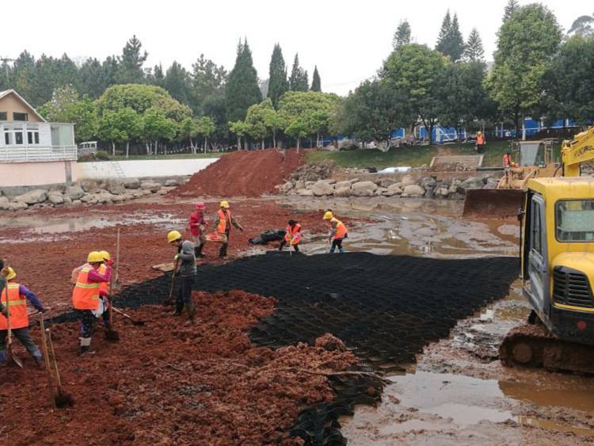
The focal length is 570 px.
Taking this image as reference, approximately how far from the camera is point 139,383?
7082 mm

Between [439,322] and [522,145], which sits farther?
[522,145]

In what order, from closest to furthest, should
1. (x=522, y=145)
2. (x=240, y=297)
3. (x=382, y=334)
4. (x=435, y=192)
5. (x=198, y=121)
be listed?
(x=382, y=334) → (x=240, y=297) → (x=522, y=145) → (x=435, y=192) → (x=198, y=121)

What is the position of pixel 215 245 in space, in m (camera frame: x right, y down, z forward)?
(-2.63, 0.72, 18.62)

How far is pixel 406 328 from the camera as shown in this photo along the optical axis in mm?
9352

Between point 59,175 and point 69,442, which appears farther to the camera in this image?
point 59,175

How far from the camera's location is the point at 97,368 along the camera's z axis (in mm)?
7555

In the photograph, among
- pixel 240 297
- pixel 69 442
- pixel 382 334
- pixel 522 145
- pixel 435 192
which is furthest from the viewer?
pixel 435 192

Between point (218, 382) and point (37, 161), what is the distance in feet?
111

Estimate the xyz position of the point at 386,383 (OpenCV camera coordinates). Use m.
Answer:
(1.16, 2.09, 7.48)

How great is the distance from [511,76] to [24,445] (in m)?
39.4

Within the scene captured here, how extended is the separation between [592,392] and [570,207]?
2291 millimetres

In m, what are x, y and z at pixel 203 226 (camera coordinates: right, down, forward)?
(-2.54, 0.11, 15.56)

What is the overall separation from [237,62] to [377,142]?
25.4 metres

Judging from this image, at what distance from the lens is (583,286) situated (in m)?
6.45

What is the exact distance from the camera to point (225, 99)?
65.9 metres

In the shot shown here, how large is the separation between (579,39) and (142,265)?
36242 millimetres

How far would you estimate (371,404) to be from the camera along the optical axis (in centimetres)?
685

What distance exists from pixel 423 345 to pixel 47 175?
112ft

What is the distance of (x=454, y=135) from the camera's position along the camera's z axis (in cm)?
5628

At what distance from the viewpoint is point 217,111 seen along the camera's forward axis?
67625mm

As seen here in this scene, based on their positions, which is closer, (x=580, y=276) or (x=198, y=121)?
(x=580, y=276)

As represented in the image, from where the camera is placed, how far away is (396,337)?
8945 mm
